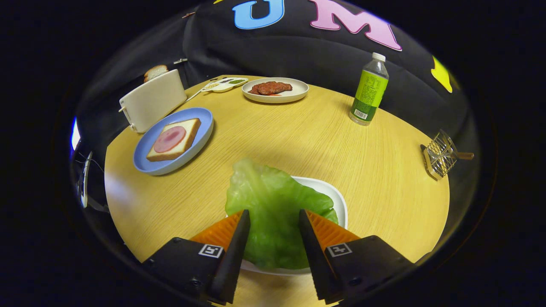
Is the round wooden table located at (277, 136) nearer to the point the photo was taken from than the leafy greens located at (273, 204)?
No.

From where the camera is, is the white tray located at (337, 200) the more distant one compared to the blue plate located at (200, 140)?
No.

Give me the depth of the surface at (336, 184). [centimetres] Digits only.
17.5

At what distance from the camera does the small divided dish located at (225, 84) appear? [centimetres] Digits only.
44.3

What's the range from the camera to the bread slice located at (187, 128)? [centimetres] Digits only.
24.3

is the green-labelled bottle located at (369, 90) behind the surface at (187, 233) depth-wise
Yes.

